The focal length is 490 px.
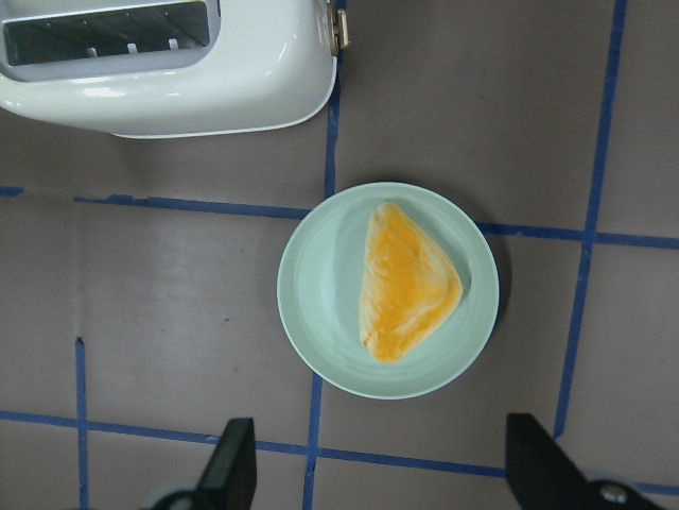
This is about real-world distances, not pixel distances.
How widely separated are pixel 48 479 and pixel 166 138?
0.391 metres

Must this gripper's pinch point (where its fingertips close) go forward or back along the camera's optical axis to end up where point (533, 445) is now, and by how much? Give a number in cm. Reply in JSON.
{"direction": "back", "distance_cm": 3.1}

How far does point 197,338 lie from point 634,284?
0.418 meters

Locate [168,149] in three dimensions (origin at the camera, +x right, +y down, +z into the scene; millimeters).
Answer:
(-167, -96, 460)

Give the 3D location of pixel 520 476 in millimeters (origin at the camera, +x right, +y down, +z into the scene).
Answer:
(49, 63, 138)

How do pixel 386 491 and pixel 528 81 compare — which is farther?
pixel 386 491

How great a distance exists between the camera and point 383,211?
0.429m

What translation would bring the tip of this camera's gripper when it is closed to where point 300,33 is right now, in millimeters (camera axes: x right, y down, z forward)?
(-37, -186, 124)

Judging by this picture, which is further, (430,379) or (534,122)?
(430,379)

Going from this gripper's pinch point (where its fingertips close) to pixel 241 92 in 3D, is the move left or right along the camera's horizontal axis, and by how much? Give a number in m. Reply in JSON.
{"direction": "left", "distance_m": 0.074}

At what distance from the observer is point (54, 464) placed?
52.4 cm

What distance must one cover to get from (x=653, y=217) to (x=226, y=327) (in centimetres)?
40.9

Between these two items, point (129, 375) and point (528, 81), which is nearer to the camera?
point (528, 81)

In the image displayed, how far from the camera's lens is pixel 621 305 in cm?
45.1

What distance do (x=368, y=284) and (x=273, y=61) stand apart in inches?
8.16

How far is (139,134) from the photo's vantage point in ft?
1.390

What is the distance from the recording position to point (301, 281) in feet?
1.509

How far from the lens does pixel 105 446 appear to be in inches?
20.28

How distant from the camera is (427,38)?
0.428m

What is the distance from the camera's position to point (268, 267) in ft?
1.548

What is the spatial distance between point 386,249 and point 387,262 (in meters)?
0.012

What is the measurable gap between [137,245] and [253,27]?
0.276m

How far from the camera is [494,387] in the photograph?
1.550 feet

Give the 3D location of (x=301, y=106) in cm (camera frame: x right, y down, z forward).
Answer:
(-3.4, -11.2, 38.1)

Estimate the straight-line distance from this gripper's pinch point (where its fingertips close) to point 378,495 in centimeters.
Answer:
39.0
